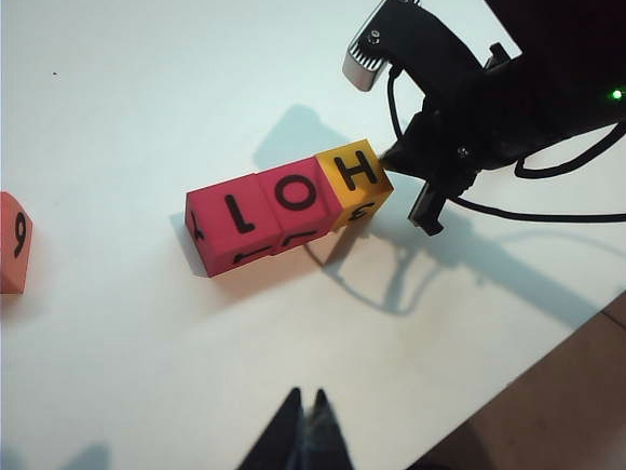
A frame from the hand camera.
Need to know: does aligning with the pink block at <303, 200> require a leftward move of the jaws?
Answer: Yes.
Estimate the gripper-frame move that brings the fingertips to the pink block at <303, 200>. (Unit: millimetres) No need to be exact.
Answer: The fingertips will meet the pink block at <303, 200> after a gripper-frame move of 29 millimetres to the left, 79 millimetres down and 237 millimetres forward.
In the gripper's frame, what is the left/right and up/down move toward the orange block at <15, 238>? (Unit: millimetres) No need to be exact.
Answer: Aligning the claw with the orange block at <15, 238> in the tool frame takes 210 millimetres to the left and 88 millimetres down.
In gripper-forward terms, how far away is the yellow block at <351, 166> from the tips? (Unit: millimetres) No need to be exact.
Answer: 270 millimetres forward.
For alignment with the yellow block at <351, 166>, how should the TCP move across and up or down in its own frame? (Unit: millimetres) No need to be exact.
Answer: To center the yellow block at <351, 166> on the tool axis, the gripper moves 4 millimetres to the right and 68 millimetres down.
